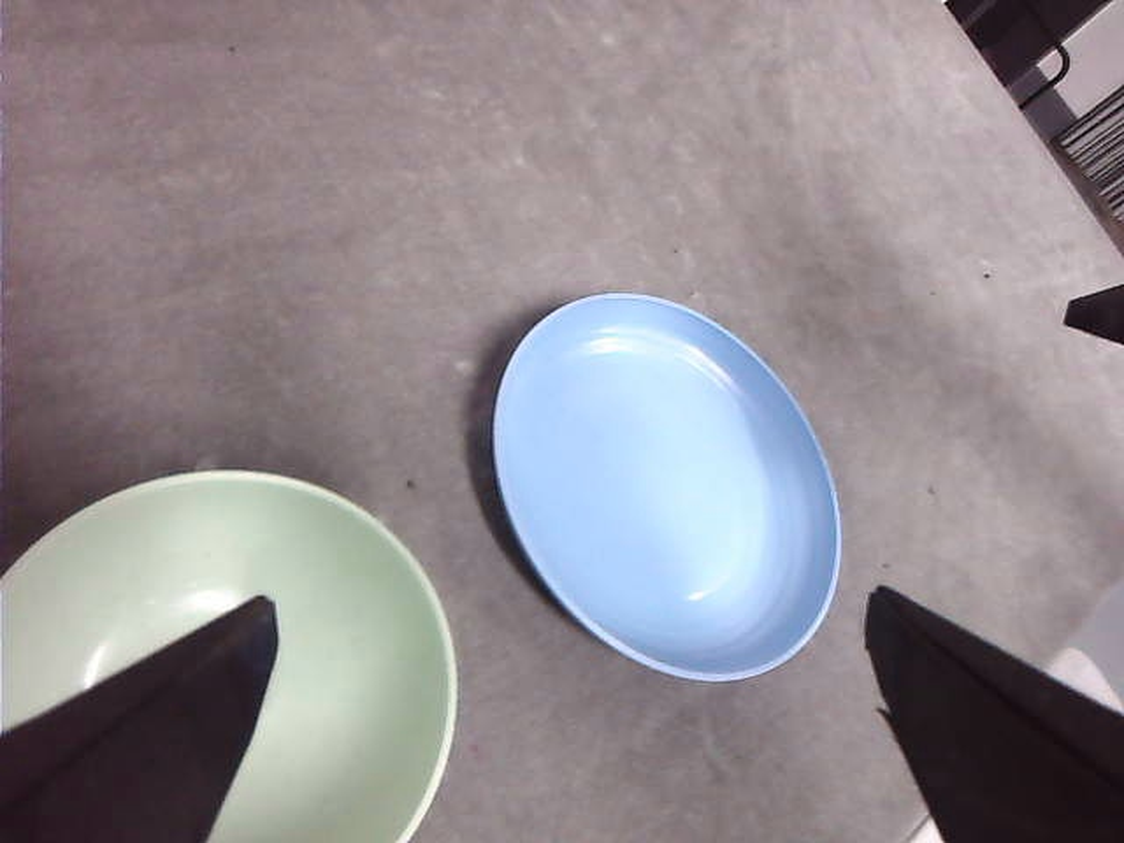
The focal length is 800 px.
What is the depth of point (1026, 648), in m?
0.495
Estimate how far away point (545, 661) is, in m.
0.342
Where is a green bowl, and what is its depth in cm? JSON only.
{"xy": [348, 747], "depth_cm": 27.8}
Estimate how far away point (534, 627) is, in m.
0.346
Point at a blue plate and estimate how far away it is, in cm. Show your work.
Position in the image: (661, 466)
Edge pixels: (574, 303), (760, 674)
Apparent size = sqrt((760 - 574)^2 + (674 - 303)^2) = 415 px
True size ≈ 19.8 cm
Depth = focal length * true size / apparent size = 800 * 19.8 / 415 = 38.2 cm
